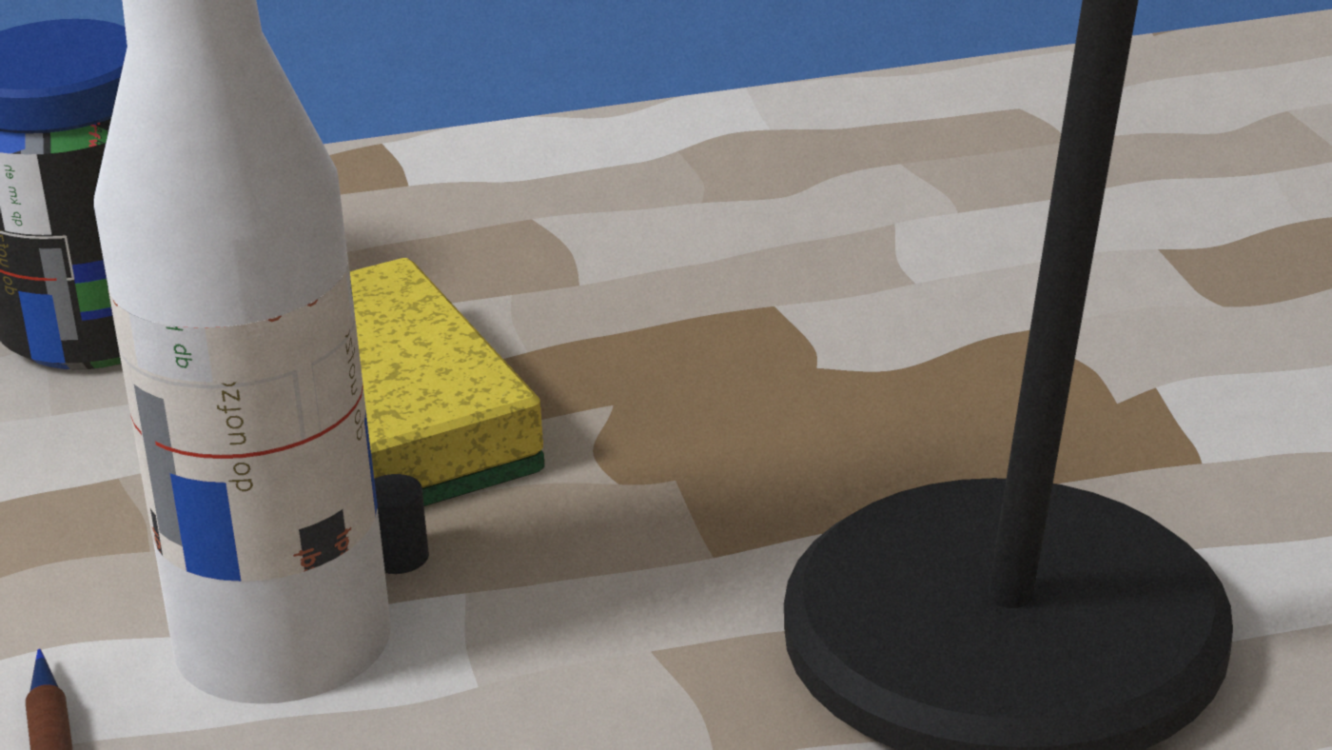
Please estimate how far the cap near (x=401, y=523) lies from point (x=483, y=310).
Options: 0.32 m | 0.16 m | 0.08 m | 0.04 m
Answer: 0.16 m
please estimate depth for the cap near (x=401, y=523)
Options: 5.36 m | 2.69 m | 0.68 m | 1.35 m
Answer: 0.68 m
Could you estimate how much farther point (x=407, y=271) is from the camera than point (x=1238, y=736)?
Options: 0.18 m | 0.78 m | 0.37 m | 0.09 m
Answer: 0.18 m
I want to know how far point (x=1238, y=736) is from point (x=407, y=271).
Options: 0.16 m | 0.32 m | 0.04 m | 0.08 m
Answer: 0.32 m
